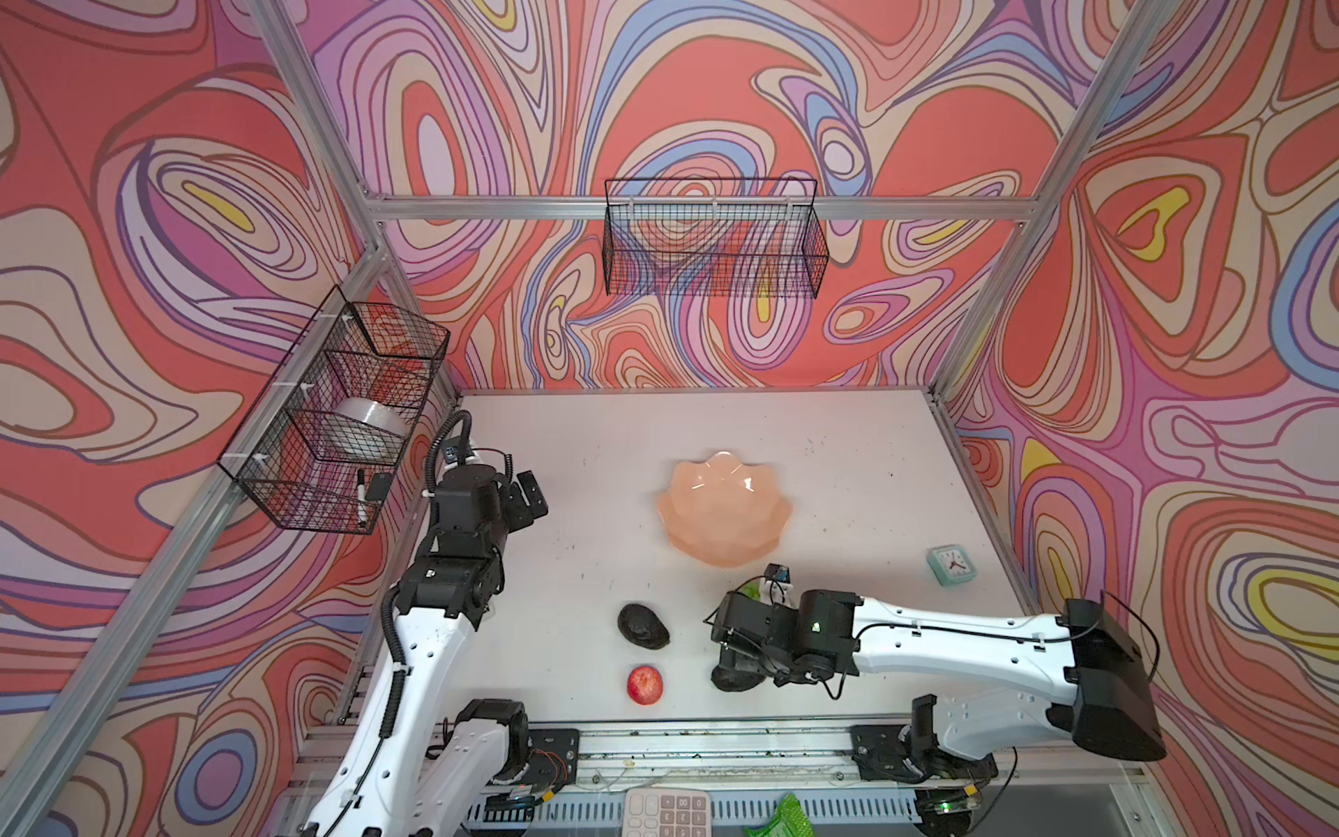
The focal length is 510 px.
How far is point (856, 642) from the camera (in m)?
0.503
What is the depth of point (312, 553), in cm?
79.8
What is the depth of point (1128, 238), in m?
0.765
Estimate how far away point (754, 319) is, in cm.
113.8
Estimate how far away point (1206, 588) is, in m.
0.646
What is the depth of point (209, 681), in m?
0.616
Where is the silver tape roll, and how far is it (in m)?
(374, 413), 0.752 m
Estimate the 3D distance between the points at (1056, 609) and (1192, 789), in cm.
28.4
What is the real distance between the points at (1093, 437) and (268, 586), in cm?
125.7
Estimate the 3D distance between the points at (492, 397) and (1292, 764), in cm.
140.3
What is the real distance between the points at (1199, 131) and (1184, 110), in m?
0.050
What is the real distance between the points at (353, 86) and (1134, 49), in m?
1.153
